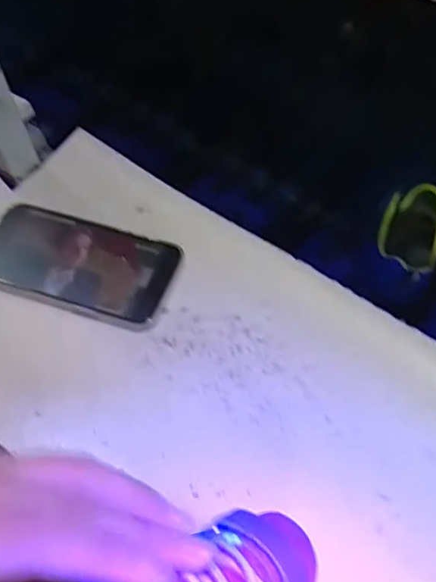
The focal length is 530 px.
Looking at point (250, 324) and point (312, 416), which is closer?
point (312, 416)

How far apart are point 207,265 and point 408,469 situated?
0.220m

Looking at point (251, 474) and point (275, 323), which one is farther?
point (275, 323)

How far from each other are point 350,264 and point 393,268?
0.046 metres

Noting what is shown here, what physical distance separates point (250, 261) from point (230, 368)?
4.02 inches

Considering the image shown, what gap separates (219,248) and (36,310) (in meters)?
0.158

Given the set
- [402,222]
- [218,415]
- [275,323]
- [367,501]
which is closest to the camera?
[367,501]

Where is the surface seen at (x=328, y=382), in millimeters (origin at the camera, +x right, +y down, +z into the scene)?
(81, 67, 383)

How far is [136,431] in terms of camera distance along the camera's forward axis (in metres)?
0.367

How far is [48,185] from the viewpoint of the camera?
0.484 metres

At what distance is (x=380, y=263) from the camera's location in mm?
468

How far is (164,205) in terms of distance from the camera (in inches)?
19.03

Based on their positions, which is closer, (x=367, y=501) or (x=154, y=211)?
(x=367, y=501)

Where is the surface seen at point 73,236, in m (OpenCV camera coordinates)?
(-0.122, -0.046, 0.452)

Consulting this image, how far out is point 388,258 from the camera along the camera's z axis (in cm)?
46.4

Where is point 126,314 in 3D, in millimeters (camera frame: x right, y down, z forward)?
(-70, 18, 410)

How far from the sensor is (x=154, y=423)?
1.217 feet

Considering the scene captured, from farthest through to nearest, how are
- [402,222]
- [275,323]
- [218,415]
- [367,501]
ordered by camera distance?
[402,222]
[275,323]
[218,415]
[367,501]

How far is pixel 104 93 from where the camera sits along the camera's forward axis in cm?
68.7

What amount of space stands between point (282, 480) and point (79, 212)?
280 mm

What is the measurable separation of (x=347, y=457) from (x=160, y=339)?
0.161 meters

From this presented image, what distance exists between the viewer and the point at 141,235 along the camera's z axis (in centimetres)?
45.7

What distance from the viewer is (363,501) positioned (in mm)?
337
